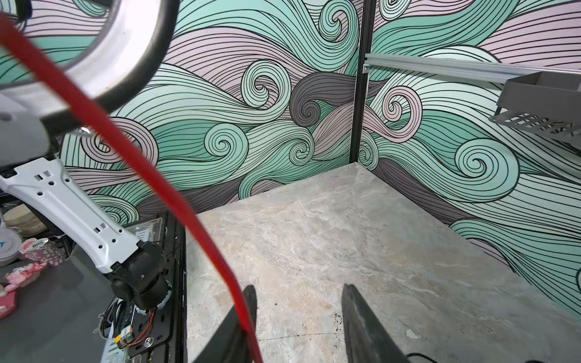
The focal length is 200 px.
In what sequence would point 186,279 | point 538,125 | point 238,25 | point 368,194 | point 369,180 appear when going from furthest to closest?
point 369,180
point 368,194
point 238,25
point 186,279
point 538,125

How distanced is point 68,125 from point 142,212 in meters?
0.736

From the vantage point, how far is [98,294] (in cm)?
48.6

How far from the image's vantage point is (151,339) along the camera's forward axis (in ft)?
1.290

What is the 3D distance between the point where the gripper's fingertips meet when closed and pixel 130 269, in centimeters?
42.4

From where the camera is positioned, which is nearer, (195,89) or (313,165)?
(195,89)

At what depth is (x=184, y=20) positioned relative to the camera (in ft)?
1.671

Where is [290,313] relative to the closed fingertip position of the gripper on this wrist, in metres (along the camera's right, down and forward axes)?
(-0.018, 0.218, 0.340)

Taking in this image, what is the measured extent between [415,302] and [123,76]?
563mm

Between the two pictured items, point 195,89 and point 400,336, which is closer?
point 400,336

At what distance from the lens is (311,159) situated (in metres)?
0.876

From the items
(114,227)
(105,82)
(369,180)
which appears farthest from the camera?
(369,180)

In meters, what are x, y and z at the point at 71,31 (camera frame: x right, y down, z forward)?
(-0.490, -0.297, 0.440)

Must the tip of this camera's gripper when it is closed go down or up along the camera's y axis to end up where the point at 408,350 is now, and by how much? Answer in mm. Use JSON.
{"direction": "down", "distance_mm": 245}

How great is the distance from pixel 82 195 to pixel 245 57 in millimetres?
490

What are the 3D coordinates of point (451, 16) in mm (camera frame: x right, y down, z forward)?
(365, -366, 491)

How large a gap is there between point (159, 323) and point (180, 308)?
0.043 metres

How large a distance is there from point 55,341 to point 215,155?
1.699ft

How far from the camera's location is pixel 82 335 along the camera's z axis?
0.418m

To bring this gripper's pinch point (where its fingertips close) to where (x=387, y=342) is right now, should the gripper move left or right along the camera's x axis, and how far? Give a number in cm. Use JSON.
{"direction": "right", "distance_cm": 2.9}

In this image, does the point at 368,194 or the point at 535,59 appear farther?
the point at 368,194

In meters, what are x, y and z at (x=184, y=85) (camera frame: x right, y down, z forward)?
(-0.321, -0.243, 0.570)

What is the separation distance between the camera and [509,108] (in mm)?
322

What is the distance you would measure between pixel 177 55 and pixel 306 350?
705mm

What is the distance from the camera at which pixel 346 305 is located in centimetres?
8.9

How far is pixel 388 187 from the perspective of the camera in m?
0.763

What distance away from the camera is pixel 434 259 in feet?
1.698
